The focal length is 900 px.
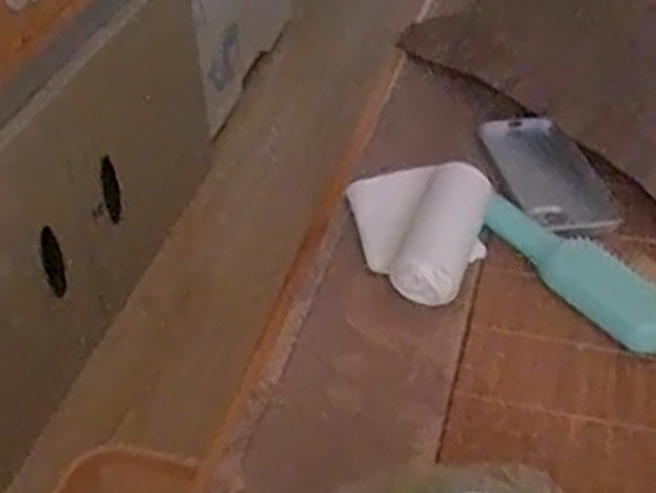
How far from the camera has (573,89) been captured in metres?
0.784

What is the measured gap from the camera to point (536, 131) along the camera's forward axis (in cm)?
78.5

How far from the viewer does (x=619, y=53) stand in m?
0.772

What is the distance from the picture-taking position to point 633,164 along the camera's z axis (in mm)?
730

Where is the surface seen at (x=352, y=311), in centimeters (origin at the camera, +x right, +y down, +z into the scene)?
(1.7, 4.4, 61.0)

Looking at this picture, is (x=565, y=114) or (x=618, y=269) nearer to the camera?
(x=618, y=269)

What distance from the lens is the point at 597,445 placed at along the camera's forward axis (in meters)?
0.532

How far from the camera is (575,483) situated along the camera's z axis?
0.515m

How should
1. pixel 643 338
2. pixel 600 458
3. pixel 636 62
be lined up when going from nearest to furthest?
pixel 600 458 → pixel 643 338 → pixel 636 62

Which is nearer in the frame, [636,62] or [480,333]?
[480,333]

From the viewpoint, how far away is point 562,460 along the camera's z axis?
0.525 meters

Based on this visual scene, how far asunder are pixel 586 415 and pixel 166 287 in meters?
0.457

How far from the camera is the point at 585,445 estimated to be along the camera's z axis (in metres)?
0.532

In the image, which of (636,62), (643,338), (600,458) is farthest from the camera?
(636,62)

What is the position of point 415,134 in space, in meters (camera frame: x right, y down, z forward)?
(0.080, -0.103, 0.834)

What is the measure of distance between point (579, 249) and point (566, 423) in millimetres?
125

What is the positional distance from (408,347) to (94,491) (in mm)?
436

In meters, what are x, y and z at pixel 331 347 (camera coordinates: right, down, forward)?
(0.002, 0.065, 0.582)

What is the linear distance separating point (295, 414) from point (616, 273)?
9.06 inches

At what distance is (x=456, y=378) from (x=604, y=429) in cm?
9.2

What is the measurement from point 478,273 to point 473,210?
0.161 ft

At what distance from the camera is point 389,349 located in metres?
0.586
